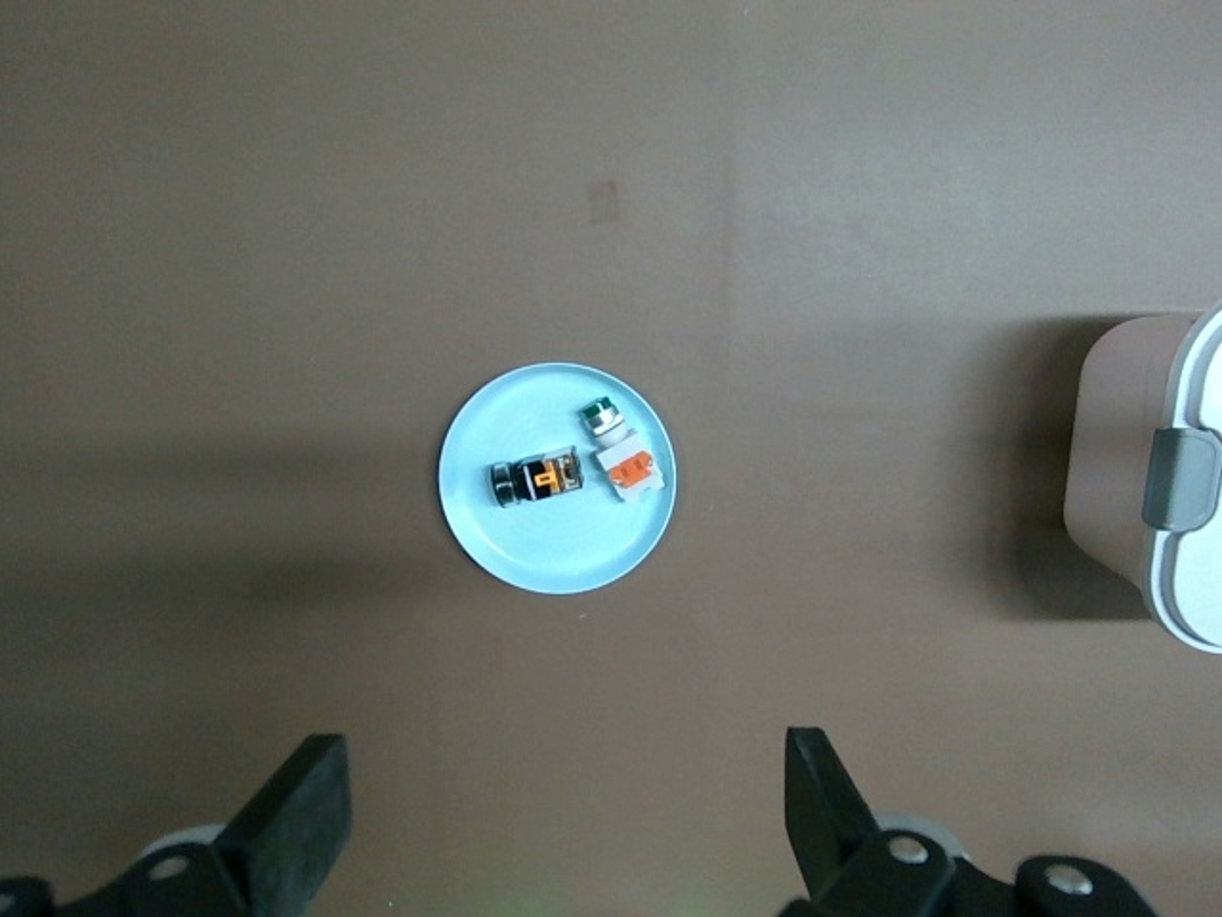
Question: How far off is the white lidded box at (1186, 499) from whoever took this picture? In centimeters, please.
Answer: Somewhere near 45.1 cm.

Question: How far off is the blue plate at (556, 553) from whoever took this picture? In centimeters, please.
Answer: Somewhere near 60.0 cm.

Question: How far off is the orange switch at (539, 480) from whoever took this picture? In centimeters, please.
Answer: Somewhere near 56.0 cm.

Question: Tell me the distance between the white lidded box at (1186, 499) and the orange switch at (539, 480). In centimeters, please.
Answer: roughly 42.3 cm

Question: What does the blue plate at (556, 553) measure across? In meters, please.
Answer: 0.187 m wide.

